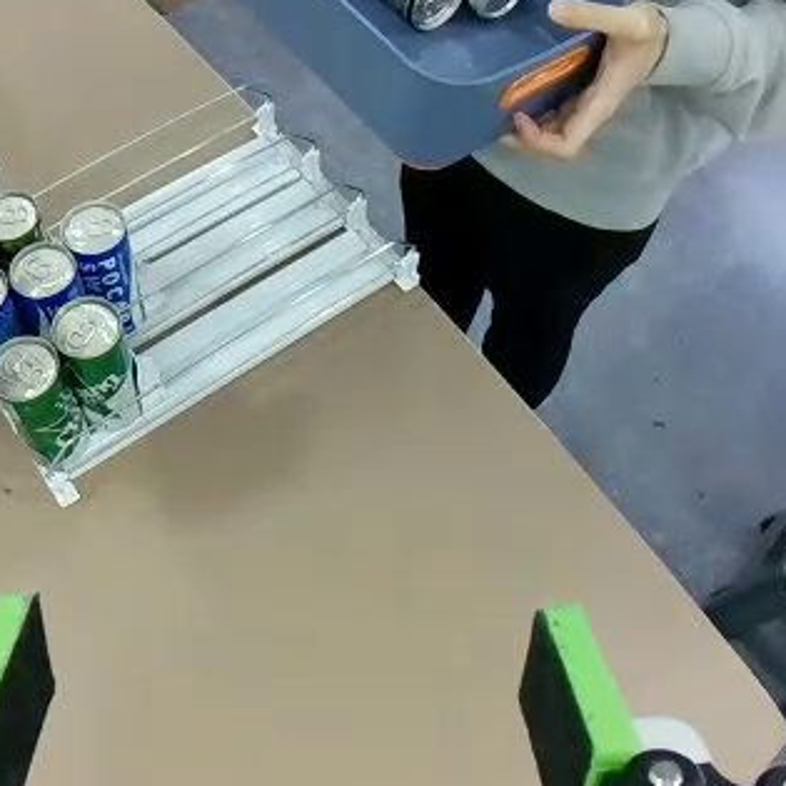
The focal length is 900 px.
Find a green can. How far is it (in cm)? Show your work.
Location: (26, 368)
Edge pixels: (13, 413), (69, 385)
Size in the image = sqrt((69 - 13)^2 + (413 - 385)^2) = 63 px
Actual size ≈ 4.6 cm
Depth = focal length * actual size / size in the image = 900 * 4.6 / 63 = 65.7 cm
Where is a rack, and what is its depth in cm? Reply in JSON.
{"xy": [258, 250], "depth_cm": 83.1}
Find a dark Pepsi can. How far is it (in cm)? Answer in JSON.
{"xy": [91, 230], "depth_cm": 68.0}
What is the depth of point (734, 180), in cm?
201.7
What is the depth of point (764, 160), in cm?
205.1
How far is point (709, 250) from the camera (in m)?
1.922
